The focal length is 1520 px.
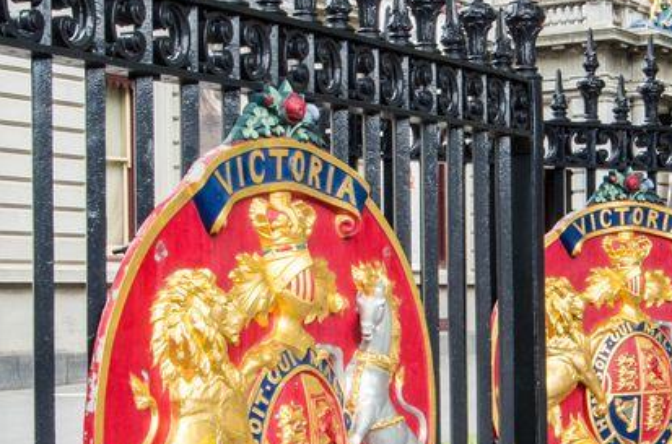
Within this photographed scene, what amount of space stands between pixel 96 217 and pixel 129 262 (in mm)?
122

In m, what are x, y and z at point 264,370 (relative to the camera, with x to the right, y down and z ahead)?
(-0.16, 0.33, 3.45)

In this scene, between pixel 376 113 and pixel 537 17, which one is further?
pixel 537 17

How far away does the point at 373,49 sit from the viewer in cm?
409

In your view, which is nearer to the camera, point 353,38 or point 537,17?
point 353,38

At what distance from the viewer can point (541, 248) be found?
4.74m

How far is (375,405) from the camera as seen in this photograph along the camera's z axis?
12.6 feet

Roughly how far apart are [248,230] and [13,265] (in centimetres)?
1610

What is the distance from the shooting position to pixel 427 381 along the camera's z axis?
4.08m

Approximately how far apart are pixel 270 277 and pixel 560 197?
203cm

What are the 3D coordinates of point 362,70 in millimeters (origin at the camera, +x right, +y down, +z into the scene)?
(71, -401, 4044)

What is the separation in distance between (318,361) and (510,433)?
3.88 feet

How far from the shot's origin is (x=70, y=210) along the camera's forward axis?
20.7m

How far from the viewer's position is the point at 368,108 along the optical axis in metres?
4.02

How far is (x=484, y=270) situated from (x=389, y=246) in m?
0.68

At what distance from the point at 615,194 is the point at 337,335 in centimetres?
186

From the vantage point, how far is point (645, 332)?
209 inches

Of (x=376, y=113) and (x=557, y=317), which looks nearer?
(x=376, y=113)

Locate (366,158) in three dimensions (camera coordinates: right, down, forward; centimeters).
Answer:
(8, -17, 405)

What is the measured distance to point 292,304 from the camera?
3.53 metres

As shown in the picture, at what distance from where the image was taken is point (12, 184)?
19.0 meters
